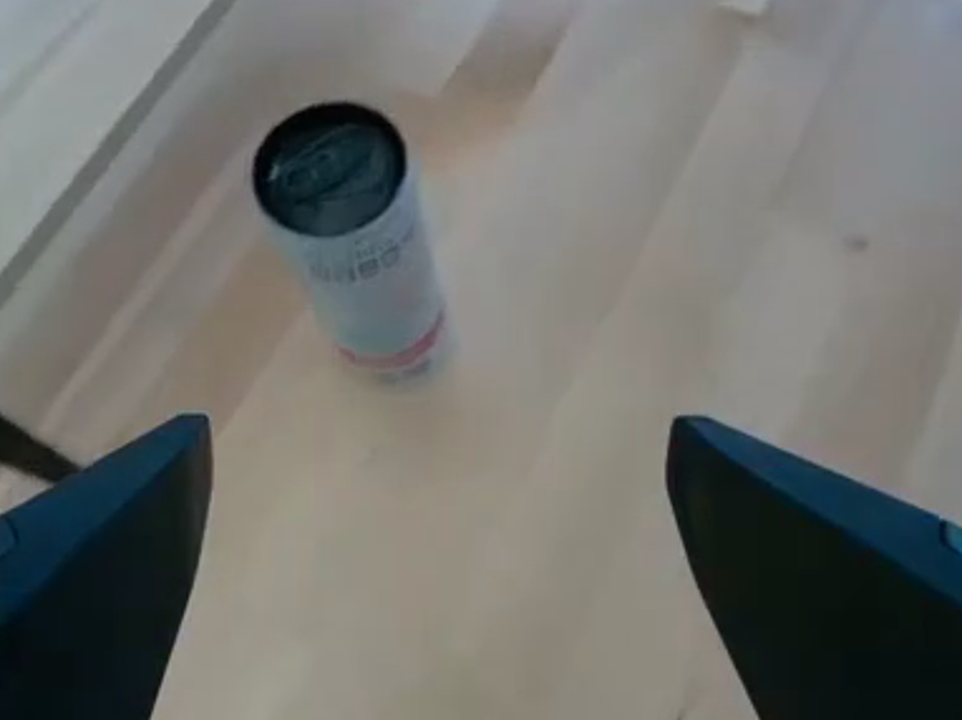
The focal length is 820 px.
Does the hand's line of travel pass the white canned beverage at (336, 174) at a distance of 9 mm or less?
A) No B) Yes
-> A
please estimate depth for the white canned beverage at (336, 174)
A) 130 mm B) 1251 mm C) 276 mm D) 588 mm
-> C
